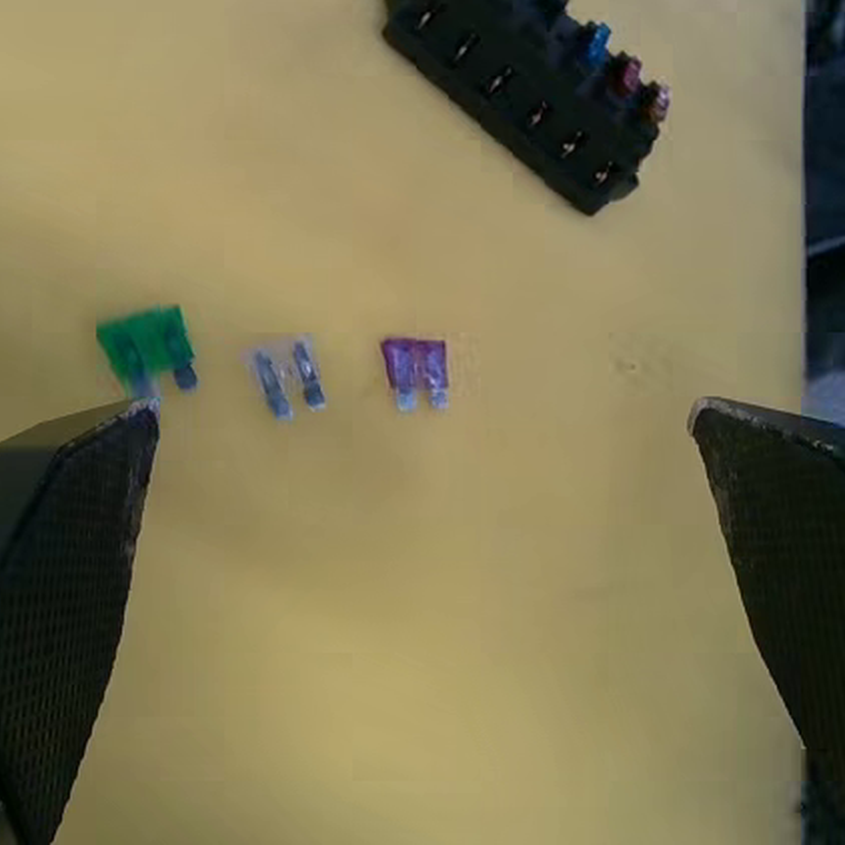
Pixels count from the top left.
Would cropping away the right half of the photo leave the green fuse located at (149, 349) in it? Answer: yes
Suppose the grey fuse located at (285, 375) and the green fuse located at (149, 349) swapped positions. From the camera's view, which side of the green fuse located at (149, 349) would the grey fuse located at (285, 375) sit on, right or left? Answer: left
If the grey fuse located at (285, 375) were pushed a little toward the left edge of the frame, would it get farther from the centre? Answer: yes
